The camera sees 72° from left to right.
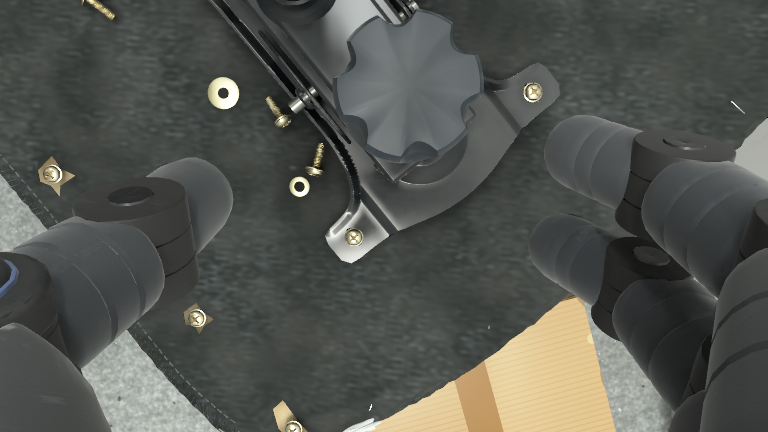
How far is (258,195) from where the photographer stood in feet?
1.18

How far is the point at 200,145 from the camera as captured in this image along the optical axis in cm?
35.6

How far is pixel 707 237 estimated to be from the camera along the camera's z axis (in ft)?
0.32

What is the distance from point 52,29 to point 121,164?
9.8 centimetres

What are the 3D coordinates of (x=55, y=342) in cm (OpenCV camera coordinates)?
(-5.7, 2.2, 9.2)

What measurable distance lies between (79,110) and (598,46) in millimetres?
351

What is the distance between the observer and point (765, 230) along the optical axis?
8.4 centimetres

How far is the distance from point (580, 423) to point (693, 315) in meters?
0.73

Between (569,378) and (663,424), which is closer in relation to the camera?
(569,378)

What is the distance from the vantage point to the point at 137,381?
3.194ft

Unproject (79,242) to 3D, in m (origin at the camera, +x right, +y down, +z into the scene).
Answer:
(-0.059, 0.005, 0.103)

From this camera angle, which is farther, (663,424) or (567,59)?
(663,424)

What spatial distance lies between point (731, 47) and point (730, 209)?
31.5cm

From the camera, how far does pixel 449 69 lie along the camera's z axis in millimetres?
226

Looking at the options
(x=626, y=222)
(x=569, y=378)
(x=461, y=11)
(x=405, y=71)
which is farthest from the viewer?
(x=569, y=378)

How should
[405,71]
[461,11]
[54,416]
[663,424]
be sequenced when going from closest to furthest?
1. [54,416]
2. [405,71]
3. [461,11]
4. [663,424]

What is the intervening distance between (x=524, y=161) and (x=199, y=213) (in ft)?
0.88

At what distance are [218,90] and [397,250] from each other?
161 mm

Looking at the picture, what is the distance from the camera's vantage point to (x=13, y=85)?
35.2cm

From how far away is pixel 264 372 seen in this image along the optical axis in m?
0.37

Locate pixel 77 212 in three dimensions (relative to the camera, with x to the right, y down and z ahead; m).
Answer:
(-0.067, -0.001, 0.114)

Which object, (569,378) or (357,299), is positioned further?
(569,378)

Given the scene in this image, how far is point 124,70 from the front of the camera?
351mm
